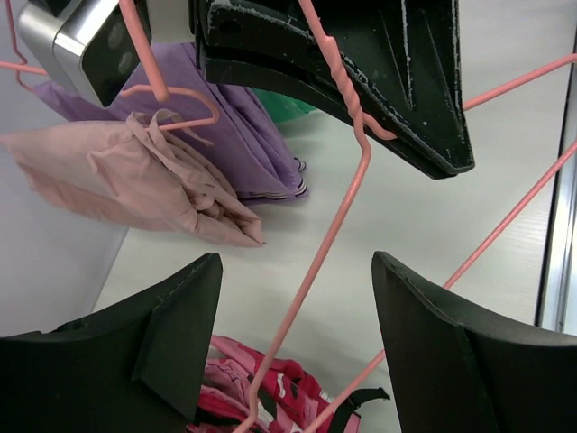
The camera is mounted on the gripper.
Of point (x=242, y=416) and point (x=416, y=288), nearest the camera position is point (x=416, y=288).
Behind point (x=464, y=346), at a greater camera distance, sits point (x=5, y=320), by 52.5 cm.
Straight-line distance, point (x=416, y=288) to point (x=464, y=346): 3.6 cm.
